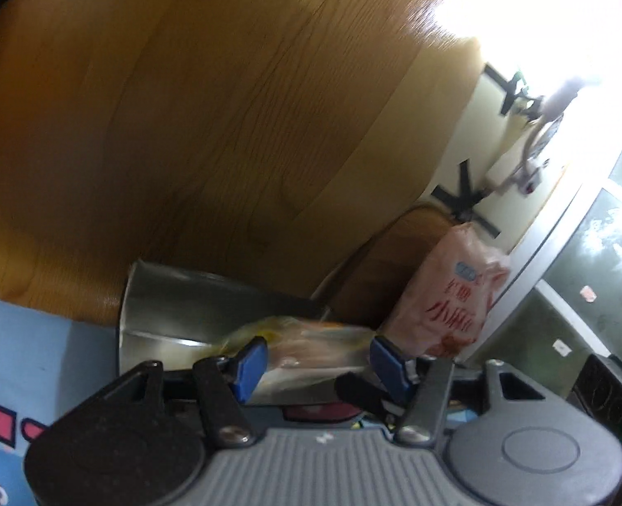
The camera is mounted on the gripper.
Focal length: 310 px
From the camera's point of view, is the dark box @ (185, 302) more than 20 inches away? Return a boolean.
false
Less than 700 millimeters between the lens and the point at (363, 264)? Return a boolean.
true
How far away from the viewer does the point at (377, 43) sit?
19.1 centimeters
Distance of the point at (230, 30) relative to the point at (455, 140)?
28.3 centimeters
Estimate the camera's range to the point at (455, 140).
32.5 centimeters
